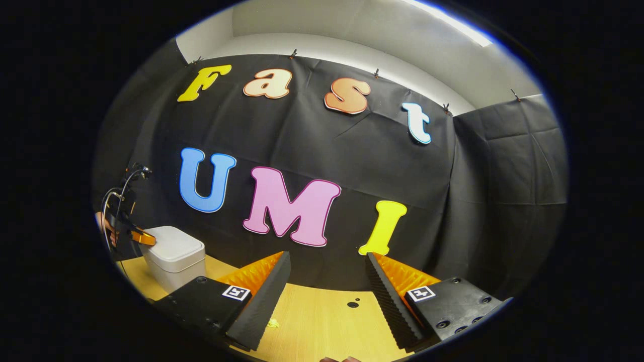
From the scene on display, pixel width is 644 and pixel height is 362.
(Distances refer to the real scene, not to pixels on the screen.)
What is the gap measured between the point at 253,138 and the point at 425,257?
1.19 m

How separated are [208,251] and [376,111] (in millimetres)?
1195

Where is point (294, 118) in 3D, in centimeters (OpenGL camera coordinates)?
(-12.7, 32.5, -63.6)

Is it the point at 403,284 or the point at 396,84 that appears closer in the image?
the point at 403,284

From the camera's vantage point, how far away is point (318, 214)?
0.68 m

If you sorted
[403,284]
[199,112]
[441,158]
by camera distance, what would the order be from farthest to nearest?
[441,158]
[199,112]
[403,284]

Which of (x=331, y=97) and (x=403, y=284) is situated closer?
(x=403, y=284)

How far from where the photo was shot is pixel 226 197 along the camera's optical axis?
0.65 m

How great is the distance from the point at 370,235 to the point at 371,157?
415mm

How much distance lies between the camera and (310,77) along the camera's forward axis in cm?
64.0

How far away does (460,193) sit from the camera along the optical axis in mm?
715

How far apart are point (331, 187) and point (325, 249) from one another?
32.9 cm

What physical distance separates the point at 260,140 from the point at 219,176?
0.27m

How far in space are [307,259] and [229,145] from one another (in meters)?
0.71

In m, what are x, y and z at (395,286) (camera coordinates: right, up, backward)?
(0.043, -0.069, -0.072)

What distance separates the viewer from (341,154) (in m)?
0.67

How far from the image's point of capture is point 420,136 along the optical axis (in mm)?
685

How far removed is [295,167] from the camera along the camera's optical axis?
2.173 ft

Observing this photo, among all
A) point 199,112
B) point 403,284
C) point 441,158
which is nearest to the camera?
point 403,284

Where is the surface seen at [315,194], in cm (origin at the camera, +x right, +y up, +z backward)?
(-3.4, -4.7, -67.5)

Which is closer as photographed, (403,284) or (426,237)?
(403,284)

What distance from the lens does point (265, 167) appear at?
0.65 metres

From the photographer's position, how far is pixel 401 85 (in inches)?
26.42
